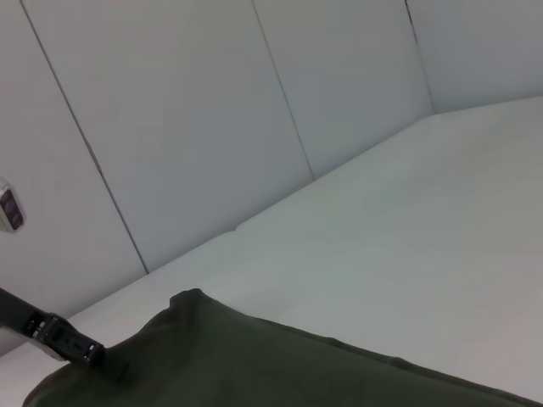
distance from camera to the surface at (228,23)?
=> 0.906 m, roughly.
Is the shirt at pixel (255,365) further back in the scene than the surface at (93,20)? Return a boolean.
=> False
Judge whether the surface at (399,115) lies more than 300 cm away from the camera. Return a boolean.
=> False
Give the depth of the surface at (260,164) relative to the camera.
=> Estimated at 0.964 m.
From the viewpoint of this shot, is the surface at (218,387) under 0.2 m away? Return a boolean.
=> False
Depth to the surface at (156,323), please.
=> The depth is 0.587 m.
